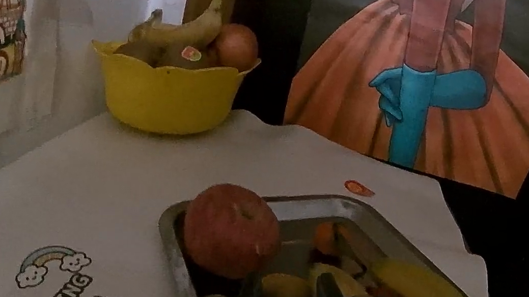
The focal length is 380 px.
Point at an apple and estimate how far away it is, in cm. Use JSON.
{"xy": [230, 232], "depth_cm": 24.0}
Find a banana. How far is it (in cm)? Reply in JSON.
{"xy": [420, 287], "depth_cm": 25.5}
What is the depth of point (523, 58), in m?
0.686
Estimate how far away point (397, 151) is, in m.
0.822
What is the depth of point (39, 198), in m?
0.287
